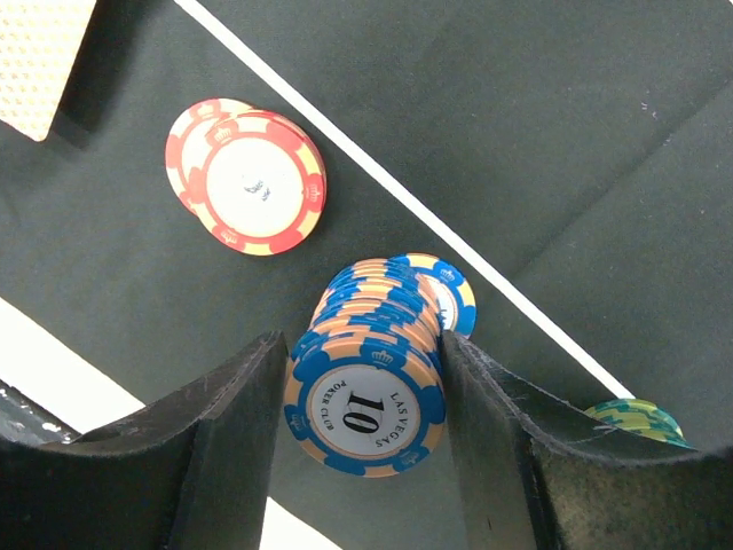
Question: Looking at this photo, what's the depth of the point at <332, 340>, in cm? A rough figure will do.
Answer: approximately 12 cm

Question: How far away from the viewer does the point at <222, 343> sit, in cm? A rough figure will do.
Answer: approximately 18 cm

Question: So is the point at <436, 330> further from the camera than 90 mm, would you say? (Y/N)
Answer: Y

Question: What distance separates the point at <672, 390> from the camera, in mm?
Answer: approximately 167 mm

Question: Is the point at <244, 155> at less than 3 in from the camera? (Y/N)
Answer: N

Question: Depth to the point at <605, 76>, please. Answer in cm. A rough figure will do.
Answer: approximately 14 cm

